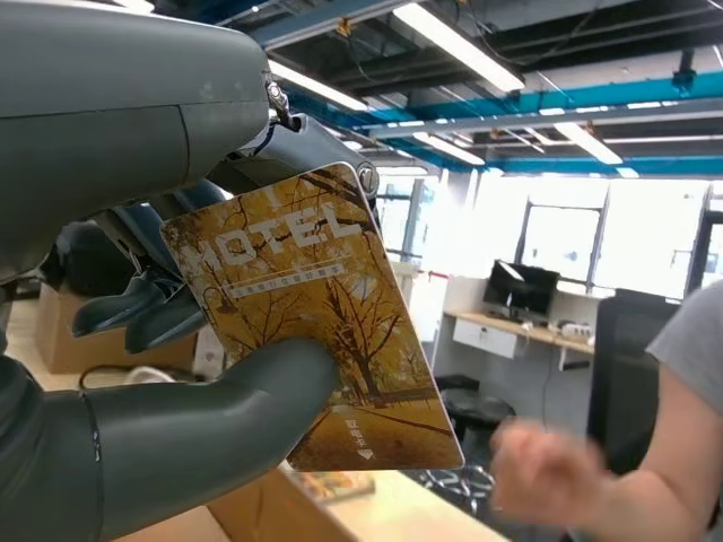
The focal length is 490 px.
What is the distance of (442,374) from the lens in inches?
113.84

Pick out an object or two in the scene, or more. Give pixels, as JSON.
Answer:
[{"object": "room key card", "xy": [304, 305]}]

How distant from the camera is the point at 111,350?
0.681 metres

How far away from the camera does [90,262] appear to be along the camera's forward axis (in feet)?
2.179

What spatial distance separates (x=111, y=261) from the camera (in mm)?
671

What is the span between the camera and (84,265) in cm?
66.4
